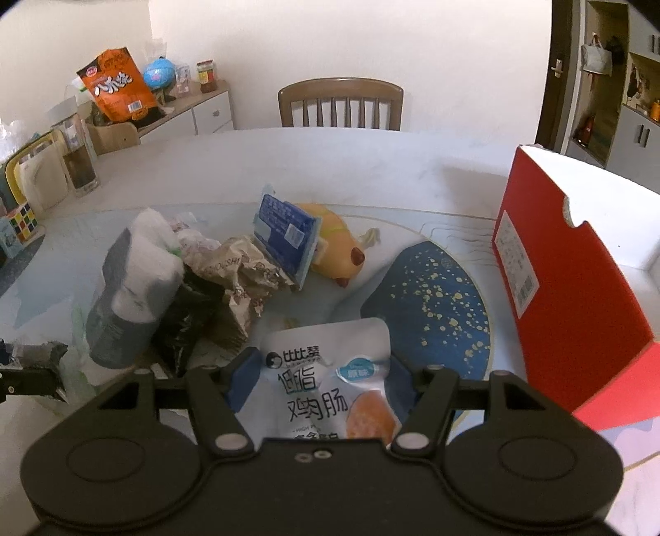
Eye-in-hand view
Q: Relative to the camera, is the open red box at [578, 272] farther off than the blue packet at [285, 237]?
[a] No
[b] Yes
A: [a]
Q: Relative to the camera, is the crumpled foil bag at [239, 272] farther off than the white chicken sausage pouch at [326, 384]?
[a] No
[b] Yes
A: [b]
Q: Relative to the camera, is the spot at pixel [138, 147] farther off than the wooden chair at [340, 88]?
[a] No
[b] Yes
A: [a]
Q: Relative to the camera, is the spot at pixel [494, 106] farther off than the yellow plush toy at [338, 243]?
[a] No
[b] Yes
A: [b]
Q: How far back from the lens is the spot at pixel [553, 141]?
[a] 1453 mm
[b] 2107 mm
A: [b]
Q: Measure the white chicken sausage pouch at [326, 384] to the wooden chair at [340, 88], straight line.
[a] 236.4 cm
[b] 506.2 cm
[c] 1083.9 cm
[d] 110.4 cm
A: [d]
